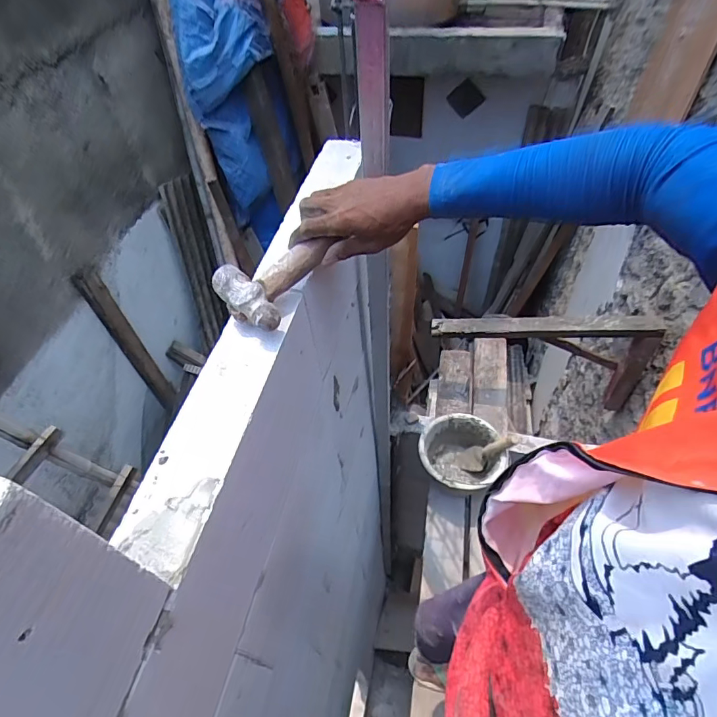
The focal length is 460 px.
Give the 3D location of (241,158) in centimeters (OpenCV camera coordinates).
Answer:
(-59.1, -100.9, 230.9)

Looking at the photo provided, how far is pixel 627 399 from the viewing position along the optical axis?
5.205 ft

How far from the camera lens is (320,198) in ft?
1.73

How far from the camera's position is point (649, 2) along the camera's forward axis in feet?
6.50

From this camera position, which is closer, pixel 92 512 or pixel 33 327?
pixel 33 327

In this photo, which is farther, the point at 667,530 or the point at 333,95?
the point at 333,95

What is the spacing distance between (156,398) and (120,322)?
533 mm

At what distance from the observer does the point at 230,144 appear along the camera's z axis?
7.573ft

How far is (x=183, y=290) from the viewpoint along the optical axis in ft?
8.81

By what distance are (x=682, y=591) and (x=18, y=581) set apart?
11.84 inches

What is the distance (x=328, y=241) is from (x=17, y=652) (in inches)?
16.69

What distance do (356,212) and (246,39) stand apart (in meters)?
2.14

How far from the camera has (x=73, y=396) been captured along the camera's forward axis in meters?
2.13

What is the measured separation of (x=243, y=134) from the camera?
2.38 metres

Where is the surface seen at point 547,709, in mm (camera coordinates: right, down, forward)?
(122, 226, 296)

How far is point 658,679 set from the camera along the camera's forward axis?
20.9 centimetres

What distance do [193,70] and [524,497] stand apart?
2415mm

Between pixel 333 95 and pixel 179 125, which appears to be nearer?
pixel 179 125

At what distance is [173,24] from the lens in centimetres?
193.9

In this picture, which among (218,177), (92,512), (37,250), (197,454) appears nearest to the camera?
(197,454)

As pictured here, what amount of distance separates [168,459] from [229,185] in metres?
2.29

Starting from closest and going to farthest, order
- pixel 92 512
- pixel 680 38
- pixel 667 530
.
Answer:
pixel 667 530 < pixel 680 38 < pixel 92 512

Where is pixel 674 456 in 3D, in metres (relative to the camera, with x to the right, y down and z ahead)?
(0.153, 0.047, 0.223)
